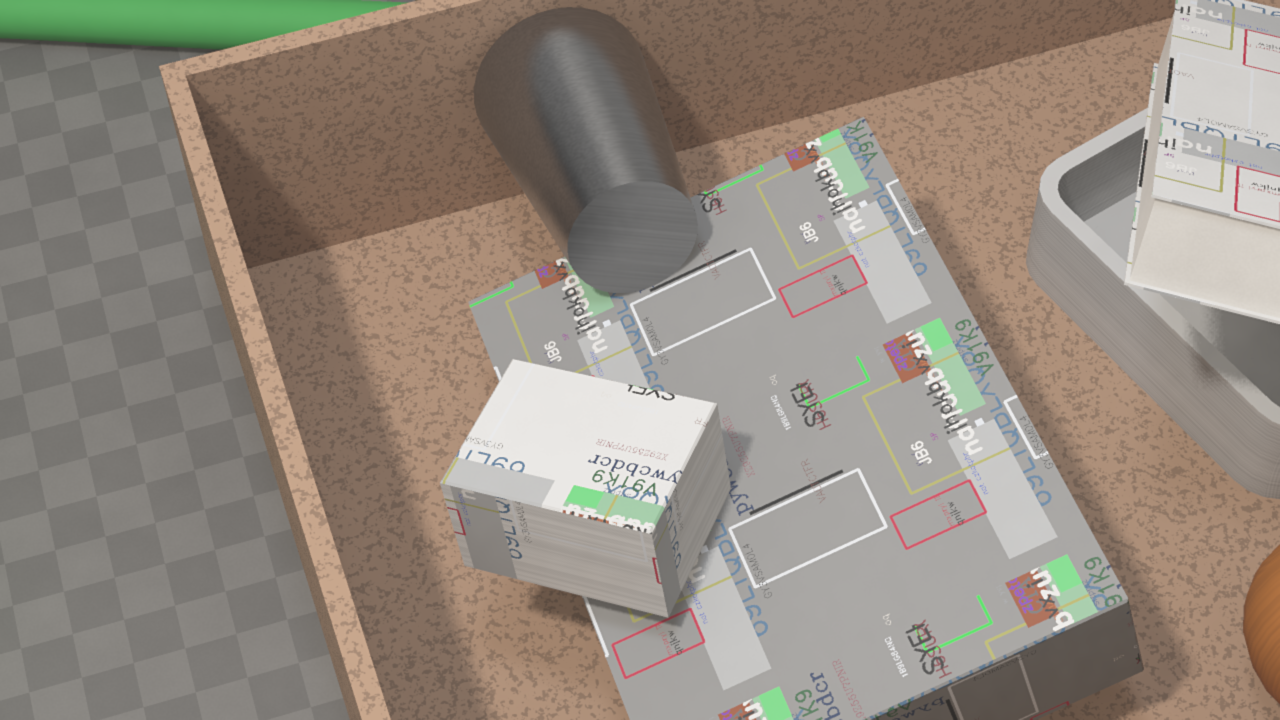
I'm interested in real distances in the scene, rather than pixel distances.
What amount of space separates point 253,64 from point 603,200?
0.489ft

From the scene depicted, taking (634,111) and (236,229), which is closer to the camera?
(634,111)

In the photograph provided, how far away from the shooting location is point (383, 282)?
0.957 meters

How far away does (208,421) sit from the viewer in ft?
3.021

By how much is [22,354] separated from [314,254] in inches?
4.88

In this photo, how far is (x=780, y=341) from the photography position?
0.833 metres

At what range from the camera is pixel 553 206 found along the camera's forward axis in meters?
0.847

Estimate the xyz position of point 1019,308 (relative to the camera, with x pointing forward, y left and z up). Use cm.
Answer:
(94.5, -15.3, 2.1)

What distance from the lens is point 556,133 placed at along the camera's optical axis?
2.813 ft

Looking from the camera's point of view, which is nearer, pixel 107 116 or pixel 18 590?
pixel 18 590

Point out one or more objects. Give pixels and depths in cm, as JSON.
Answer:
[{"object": "cup", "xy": [589, 146], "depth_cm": 84.5}]

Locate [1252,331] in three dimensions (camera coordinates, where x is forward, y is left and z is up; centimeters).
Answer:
(93.3, -24.4, 1.1)

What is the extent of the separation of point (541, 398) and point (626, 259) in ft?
0.277

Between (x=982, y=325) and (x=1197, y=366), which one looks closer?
(x=1197, y=366)

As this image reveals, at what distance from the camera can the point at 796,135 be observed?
1.002m

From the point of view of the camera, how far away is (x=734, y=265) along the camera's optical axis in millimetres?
855

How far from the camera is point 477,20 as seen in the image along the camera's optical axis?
896 mm

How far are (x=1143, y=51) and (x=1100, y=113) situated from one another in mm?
43
